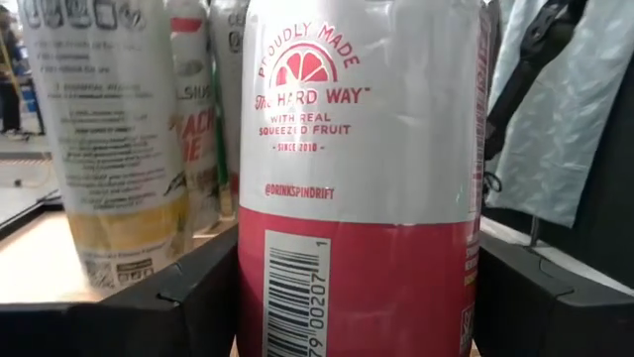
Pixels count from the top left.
In the actual world, pixel (106,120) is how far from pixel (429,342) in centimetres?
15
Depth reading at pixel (429,342) in centimetres?
7
pixel (618,188) further than 100 cm from cam
Yes
How far from the camera would you say pixel (106,120) is in centimetres?
14
How far from the camera would you say pixel (474,82) is in centimetres?
7
what depth is pixel (462,106) at
I need it in centimetres.
7
How far is pixel (479,252) from me, looking through this camera in centimetres?
8
the camera and pixel (398,82) less than 2.7 cm apart?
No
